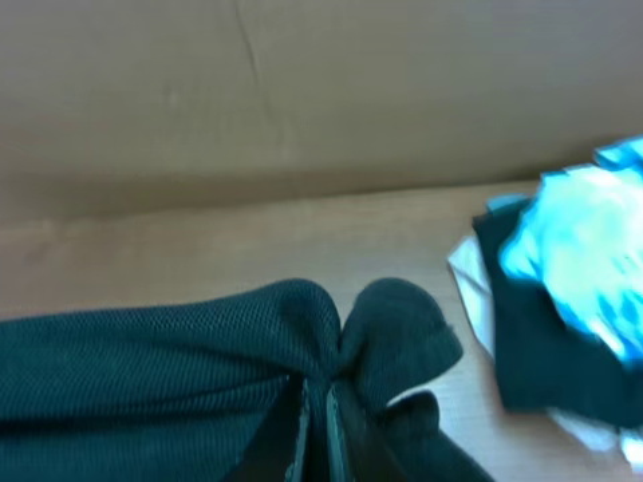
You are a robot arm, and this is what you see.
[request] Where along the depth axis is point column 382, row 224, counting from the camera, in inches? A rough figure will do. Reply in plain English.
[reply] Measured from the camera, point column 382, row 224 is 24 inches away.
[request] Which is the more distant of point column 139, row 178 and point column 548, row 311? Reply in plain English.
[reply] When point column 139, row 178 and point column 548, row 311 are compared by camera distance, the farther is point column 139, row 178.
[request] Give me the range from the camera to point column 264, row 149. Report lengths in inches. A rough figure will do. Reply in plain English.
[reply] Measured from the camera, point column 264, row 149 is 22 inches away.
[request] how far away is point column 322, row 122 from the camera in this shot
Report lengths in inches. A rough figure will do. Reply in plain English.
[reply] The estimated depth of point column 322, row 122 from the camera is 20 inches.
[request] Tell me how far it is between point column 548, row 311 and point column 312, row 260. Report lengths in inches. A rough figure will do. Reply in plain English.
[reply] The distance separating point column 548, row 311 and point column 312, row 260 is roughly 12 inches.
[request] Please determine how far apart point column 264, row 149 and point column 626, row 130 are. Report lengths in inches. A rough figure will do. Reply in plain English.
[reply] The 3D distance between point column 264, row 149 and point column 626, row 130 comes to 18 inches.
